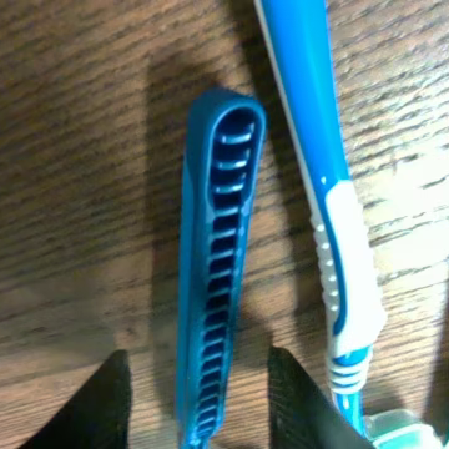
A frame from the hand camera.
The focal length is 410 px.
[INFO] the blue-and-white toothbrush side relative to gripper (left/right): right
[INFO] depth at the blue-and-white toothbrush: 55 millimetres
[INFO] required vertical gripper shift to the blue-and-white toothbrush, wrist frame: up: 74 millimetres
